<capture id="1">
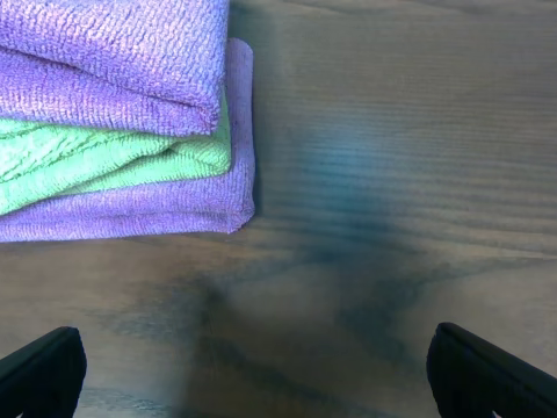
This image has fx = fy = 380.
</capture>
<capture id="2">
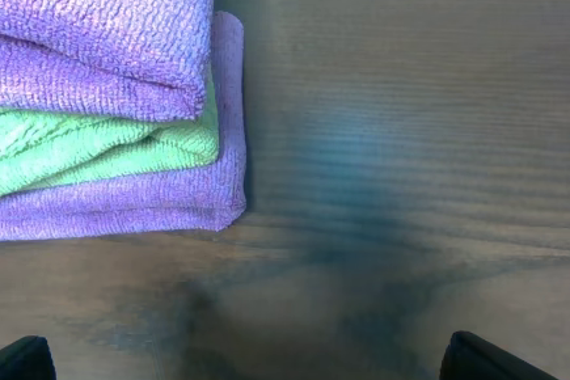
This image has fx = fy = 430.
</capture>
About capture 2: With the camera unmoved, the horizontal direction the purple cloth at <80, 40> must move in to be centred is right.
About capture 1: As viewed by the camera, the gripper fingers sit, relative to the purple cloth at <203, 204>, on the right.
